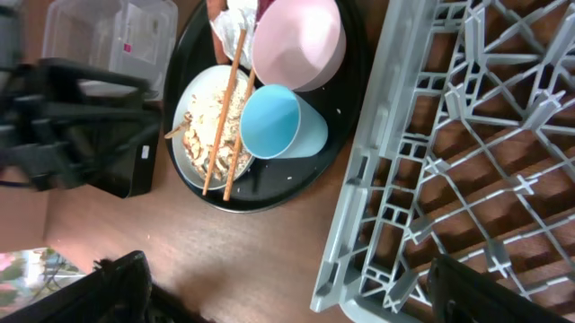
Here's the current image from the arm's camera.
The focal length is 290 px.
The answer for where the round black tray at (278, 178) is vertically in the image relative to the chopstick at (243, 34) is down.
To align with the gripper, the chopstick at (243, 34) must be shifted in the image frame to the right.
